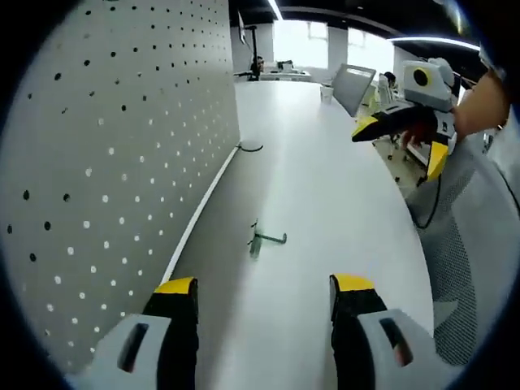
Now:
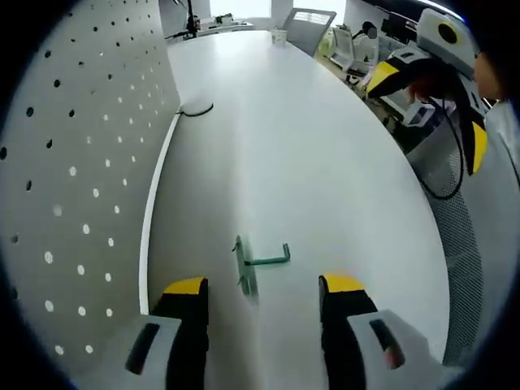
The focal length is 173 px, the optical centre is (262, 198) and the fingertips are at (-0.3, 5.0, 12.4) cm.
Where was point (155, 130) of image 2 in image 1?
[214, 150]
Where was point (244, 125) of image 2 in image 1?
[282, 163]
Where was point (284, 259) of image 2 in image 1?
[282, 241]
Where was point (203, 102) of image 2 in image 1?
[257, 142]
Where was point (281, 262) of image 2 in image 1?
[280, 242]
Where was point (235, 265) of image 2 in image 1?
[249, 235]
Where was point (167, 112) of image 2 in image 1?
[227, 141]
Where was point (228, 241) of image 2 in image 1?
[250, 221]
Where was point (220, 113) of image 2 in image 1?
[268, 152]
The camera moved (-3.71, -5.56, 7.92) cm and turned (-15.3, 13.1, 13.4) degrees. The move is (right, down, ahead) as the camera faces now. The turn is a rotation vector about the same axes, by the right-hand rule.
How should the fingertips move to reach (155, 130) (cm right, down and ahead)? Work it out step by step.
Same point in image 1: (214, 150)
Lens distortion: too large to triangulate
Depth ~ 16.2 cm
Right of the camera ~ -12.5 cm
Down from the camera ~ -8.0 cm
Offset = (right, down, depth) - fingertips = (-12.5, -8.0, 16.2) - (-0.3, 5.0, 12.4) = (-12.2, -13.0, 3.8) cm
Between the fingers? no
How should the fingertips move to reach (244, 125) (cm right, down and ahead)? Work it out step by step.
Same point in image 1: (282, 163)
Lens distortion: too large to triangulate
Depth ~ 21.3 cm
Right of the camera ~ -2.4 cm
Down from the camera ~ -9.7 cm
Offset = (right, down, depth) - fingertips = (-2.4, -9.7, 21.3) - (-0.3, 5.0, 12.4) = (-2.1, -14.7, 8.9) cm
Between the fingers? no
